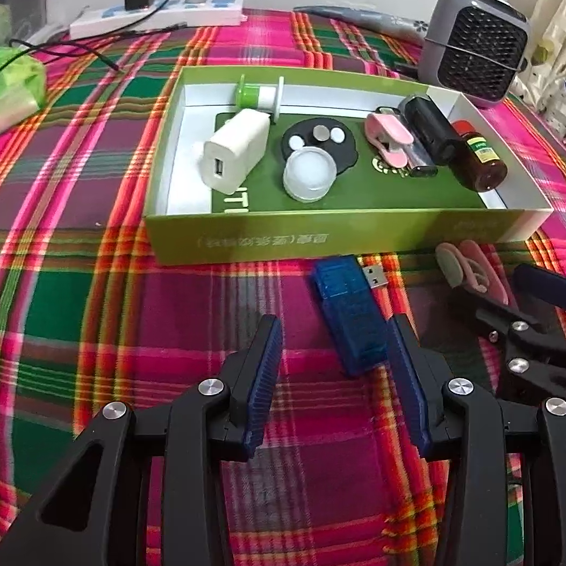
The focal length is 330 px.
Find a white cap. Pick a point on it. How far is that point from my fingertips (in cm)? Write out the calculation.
Where the fingertips would meet: pixel (330, 324), depth: about 13.1 cm
White cap: pixel (309, 173), depth: about 17.0 cm
Forward = object depth - fingertip depth = 17.0 - 13.1 = 3.9 cm
Right of the fingertips: about -1.1 cm
Down from the fingertips: about -6.8 cm
Straight-line distance = sqrt(forward^2 + right^2 + down^2) = sqrt(3.9^2 + (-1.1)^2 + (-6.8)^2) = 7.9 cm
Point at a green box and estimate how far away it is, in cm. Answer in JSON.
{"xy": [278, 243], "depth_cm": 14.6}
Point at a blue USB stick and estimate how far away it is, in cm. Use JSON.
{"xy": [351, 315], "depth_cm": 13.5}
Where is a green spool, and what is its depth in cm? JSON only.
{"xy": [257, 93], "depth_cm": 20.4}
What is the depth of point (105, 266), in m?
0.134
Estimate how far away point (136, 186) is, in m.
0.167
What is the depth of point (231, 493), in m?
0.092
